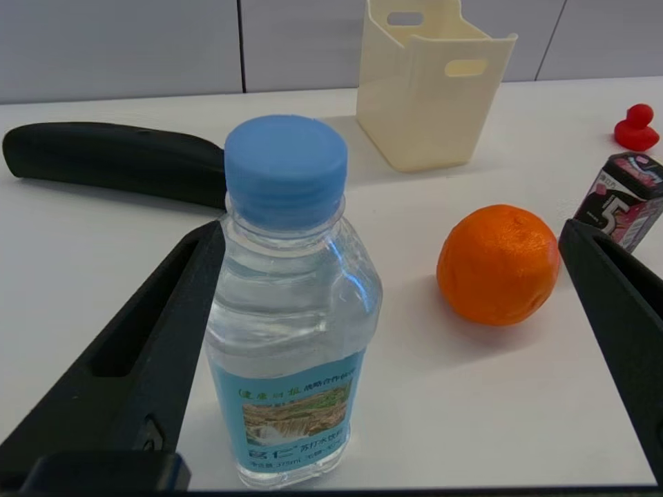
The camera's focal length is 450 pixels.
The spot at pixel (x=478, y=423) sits 24.3 centimeters from the camera.
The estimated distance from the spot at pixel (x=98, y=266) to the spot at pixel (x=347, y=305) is 23.7 centimeters.
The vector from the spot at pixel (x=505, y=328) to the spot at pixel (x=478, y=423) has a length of 7.4 centimeters.
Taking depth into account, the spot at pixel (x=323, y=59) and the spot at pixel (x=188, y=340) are 47.6 centimeters apart.
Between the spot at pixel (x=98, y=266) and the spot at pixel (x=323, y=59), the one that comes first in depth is the spot at pixel (x=98, y=266).
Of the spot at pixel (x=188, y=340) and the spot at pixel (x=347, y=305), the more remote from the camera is the spot at pixel (x=347, y=305).
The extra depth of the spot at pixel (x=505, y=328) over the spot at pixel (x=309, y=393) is 13.8 centimeters.
